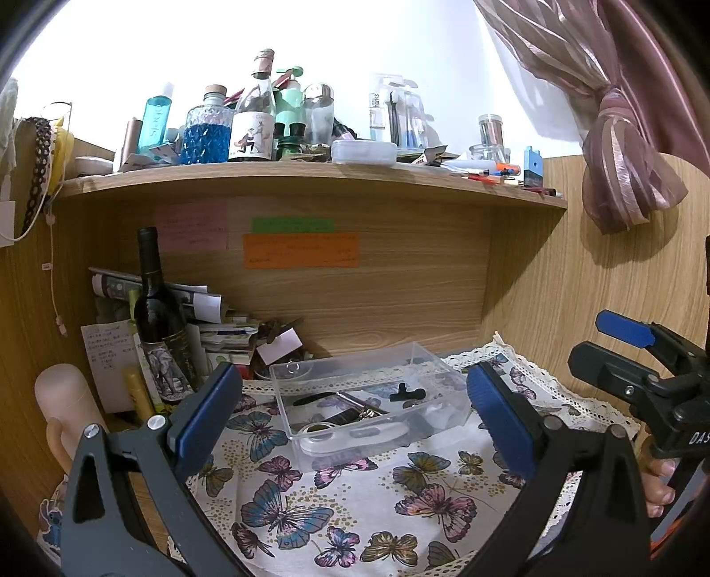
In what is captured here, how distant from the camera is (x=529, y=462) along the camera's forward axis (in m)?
0.053

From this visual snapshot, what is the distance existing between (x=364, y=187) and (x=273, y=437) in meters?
0.351

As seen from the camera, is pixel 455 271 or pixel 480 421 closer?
pixel 480 421

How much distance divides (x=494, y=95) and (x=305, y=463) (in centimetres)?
84.0

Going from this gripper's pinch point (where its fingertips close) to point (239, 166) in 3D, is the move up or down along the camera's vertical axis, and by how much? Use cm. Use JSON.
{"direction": "up", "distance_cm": 14.9}

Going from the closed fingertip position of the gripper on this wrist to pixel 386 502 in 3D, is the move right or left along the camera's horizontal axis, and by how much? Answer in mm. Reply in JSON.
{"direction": "right", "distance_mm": 35}

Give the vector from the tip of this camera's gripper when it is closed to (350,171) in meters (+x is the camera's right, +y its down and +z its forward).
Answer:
(-0.003, -0.149, 0.122)

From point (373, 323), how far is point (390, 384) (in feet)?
0.422

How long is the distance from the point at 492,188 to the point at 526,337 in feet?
1.069

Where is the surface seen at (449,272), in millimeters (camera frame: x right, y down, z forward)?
(203, -32, 559)

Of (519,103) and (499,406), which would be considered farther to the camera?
(519,103)

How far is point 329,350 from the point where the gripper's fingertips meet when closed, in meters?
0.412

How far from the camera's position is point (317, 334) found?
1.688ft

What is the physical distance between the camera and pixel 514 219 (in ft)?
1.586

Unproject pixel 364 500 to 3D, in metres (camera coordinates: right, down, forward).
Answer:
(0.011, 0.232, 0.230)

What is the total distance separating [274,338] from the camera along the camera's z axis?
42.2 centimetres

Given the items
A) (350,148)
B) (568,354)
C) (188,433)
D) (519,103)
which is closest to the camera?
(188,433)

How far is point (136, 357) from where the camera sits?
28.5cm

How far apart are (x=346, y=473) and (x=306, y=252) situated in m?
0.356

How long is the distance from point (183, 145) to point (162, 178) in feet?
0.204

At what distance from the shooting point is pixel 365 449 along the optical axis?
288 mm

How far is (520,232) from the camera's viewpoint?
46.8 centimetres

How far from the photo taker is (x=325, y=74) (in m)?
0.412

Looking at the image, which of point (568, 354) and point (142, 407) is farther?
point (568, 354)

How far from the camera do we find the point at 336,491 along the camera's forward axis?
242 millimetres

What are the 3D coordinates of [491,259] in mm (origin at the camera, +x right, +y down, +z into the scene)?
(313, -63, 563)

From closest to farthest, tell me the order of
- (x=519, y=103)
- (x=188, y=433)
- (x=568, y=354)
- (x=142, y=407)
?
(x=188, y=433)
(x=142, y=407)
(x=568, y=354)
(x=519, y=103)
